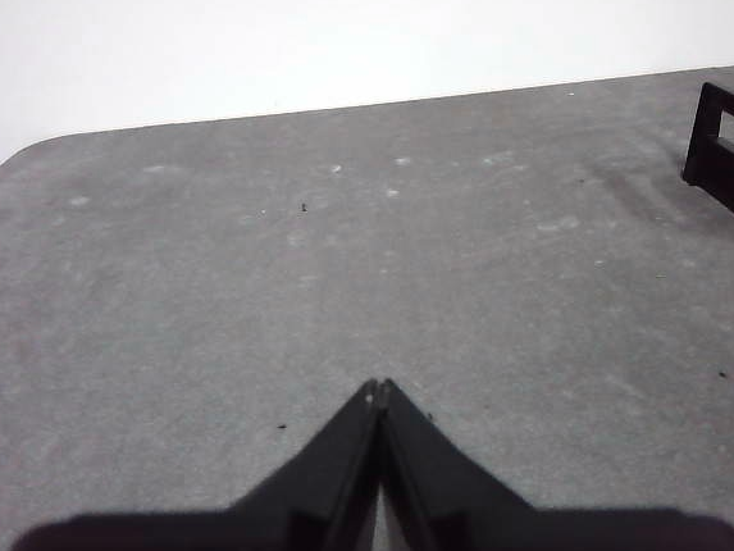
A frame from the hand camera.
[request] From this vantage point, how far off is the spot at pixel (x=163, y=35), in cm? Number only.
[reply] 67.5
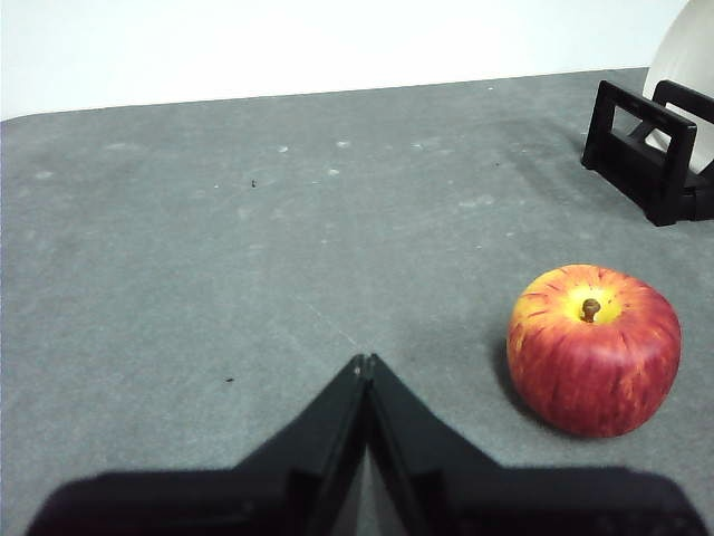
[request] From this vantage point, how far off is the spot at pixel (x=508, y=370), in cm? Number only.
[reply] 27.5
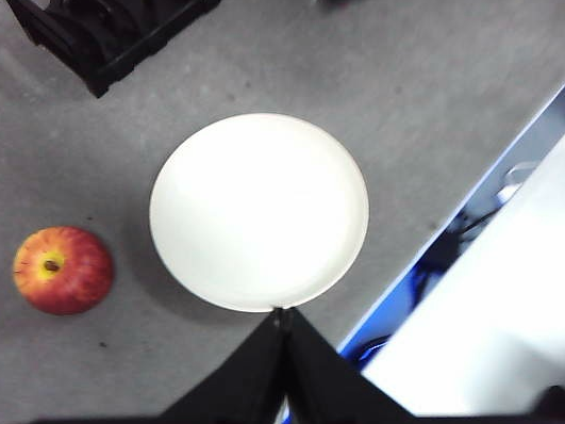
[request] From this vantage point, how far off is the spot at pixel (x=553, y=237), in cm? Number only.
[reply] 45.6
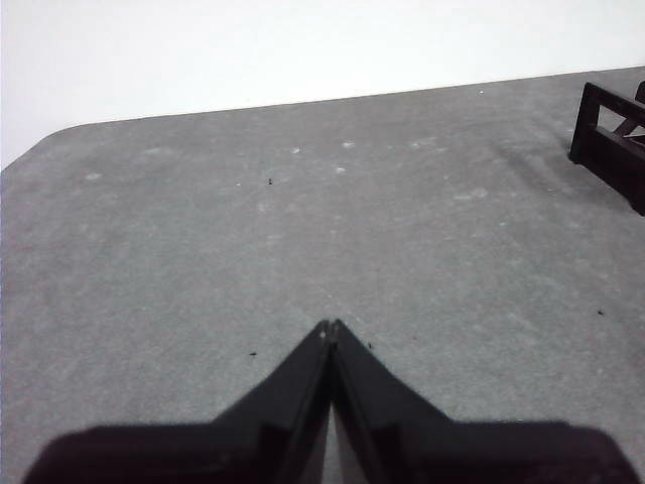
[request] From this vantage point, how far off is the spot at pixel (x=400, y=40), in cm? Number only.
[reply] 69.4
